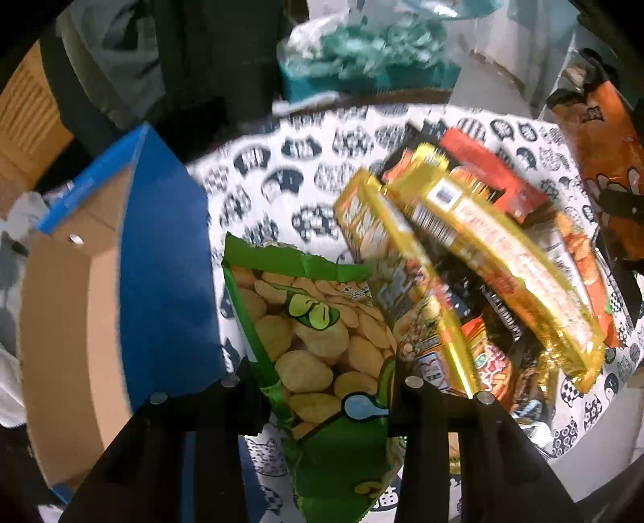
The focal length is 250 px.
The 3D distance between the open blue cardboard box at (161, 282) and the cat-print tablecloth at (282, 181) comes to 5.3 inches.
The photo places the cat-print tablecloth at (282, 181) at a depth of 8.2 inches.
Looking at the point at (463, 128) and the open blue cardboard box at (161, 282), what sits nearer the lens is the open blue cardboard box at (161, 282).
